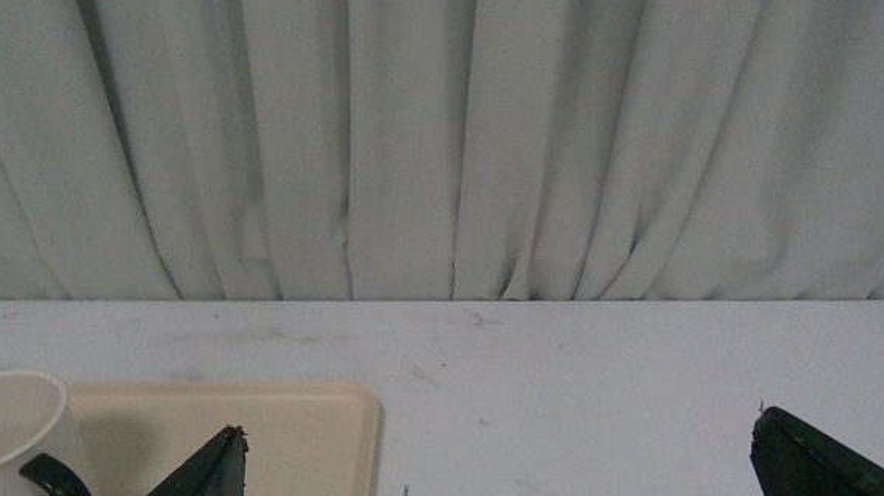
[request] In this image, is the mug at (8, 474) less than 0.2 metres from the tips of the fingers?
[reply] no
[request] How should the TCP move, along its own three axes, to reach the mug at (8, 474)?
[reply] left by 0.234 metres / down by 0.183 metres / forward by 0.162 metres
